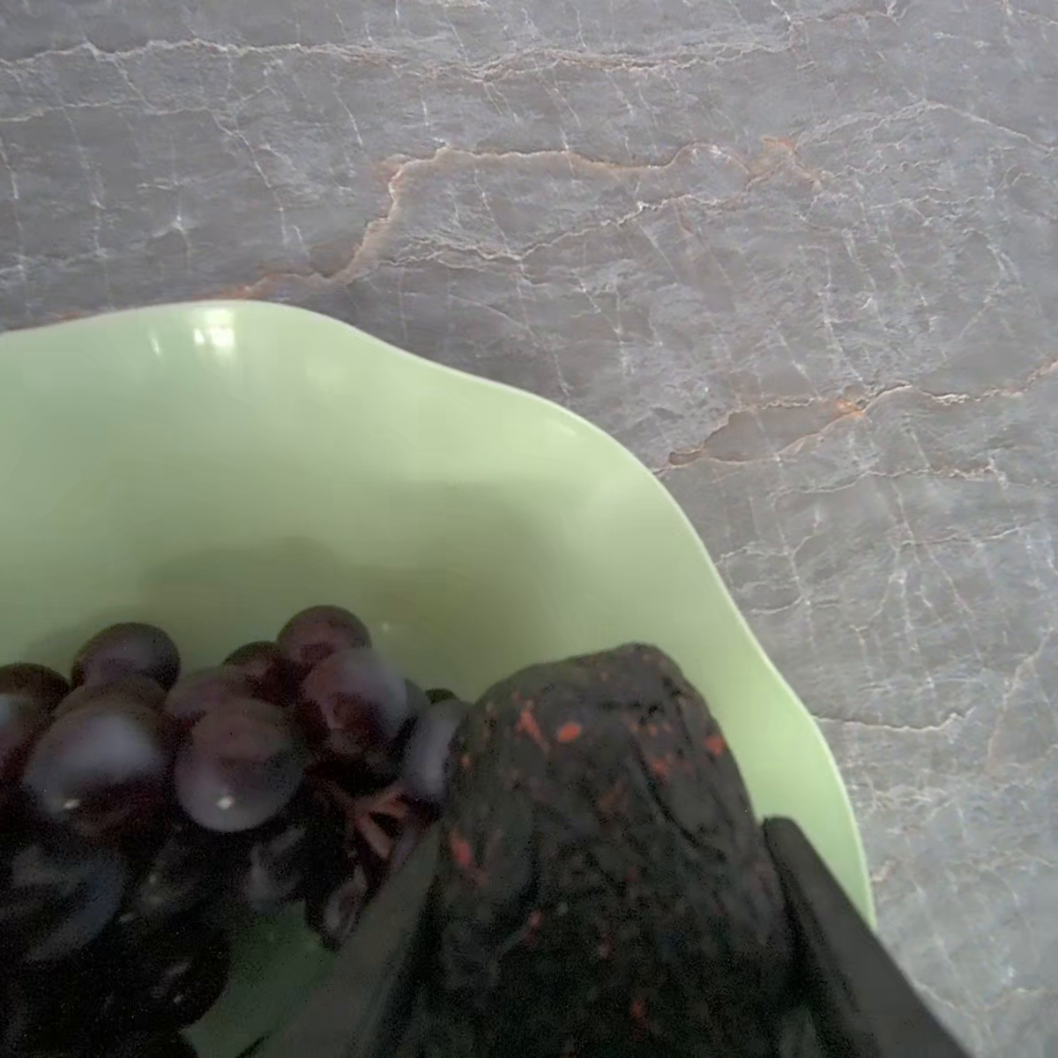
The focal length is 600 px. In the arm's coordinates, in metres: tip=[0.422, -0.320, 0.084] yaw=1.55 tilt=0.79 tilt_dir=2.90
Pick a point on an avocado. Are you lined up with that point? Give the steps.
Avocado: at (601, 805)
Where the gripper would land if lowered vertically: (587, 865)
Gap right in the picture ≈ -0.005 m (measured parallel to the ground, though from here the point appears right of the landing spot)
Gap up in the picture ≈ 0.012 m
Picture right, in the arm's axes = (cos(yaw), sin(yaw)) = (cos(1.55), sin(1.55)) = (0.021, 1.000)
Picture up, in the arm's axes = (-sin(yaw), cos(yaw)) = (-1.000, 0.021)
Move = gap right · picture right + gap up · picture up = -0.005 · (0.021, 1.000) + 0.012 · (-1.000, 0.021) = (-0.012, -0.005) m
Target = tip + move = (0.422, -0.320) + (-0.012, -0.005) = (0.410, -0.325) m
Distance to move = √((-0.012)² + (-0.005)²) = 0.013 m
Lined up (within 0.02 m)? 0.013 < 0.02, so yes
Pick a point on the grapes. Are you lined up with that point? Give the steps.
Grapes: at (125, 770)
Where the gripper would land if lowered vertically: (587, 865)
Gap right in the picture ≈ -0.068 m
Gap up in the picture ≈ 0.015 m
Picture right, in the arm's axes = (cos(yaw), sin(yaw)) = (cos(1.55), sin(1.55)) = (0.021, 1.000)
Picture up, in the arm's axes = (-sin(yaw), cos(yaw)) = (-1.000, 0.021)
Move = gap right · picture right + gap up · picture up = -0.068 · (0.021, 1.000) + 0.015 · (-1.000, 0.021) = (-0.016, -0.068) m
Target = tip + move = (0.422, -0.320) + (-0.016, -0.068) = (0.406, -0.388) m
Distance to move = √((-0.016)² + (-0.068)²) = 0.070 m
Lined up (within 0.02 m)? 0.070 ≥ 0.02, so no
